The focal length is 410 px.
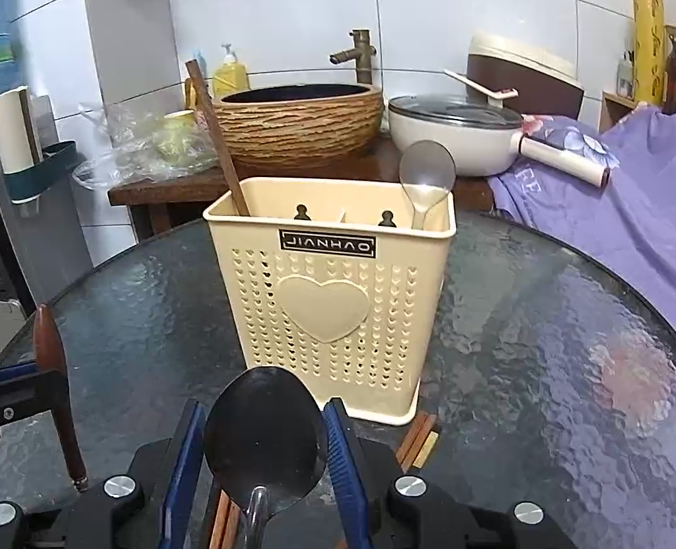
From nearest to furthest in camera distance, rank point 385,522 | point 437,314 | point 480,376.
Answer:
point 385,522 < point 480,376 < point 437,314

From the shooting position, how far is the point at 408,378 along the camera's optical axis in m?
0.26

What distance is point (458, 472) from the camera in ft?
0.81

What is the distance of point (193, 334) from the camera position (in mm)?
373

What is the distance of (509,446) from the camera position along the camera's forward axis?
263mm

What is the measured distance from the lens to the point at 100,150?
78.1 centimetres

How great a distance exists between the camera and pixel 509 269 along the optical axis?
475mm

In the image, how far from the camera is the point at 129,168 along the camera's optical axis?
77.7cm

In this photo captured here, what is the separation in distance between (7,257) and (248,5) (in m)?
0.90

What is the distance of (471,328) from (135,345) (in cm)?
32.9

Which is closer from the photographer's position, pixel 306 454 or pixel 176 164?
pixel 306 454

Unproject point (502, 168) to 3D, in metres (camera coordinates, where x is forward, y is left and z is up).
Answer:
(0.729, -0.325, 0.205)

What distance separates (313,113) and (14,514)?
741 mm

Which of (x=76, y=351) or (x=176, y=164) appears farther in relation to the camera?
(x=176, y=164)

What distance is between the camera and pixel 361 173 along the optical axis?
75.9 centimetres

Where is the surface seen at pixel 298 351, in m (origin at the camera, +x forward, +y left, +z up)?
(0.270, 0.026, -0.051)

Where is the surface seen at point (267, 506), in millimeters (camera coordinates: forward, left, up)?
(100, 17, -65)

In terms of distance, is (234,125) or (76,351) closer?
(76,351)

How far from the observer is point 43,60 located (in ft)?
2.17

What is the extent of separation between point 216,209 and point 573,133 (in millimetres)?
720

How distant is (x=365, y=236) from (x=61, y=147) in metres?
0.87

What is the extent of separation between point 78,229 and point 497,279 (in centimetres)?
96.1

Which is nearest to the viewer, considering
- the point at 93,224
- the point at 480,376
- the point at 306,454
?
the point at 306,454
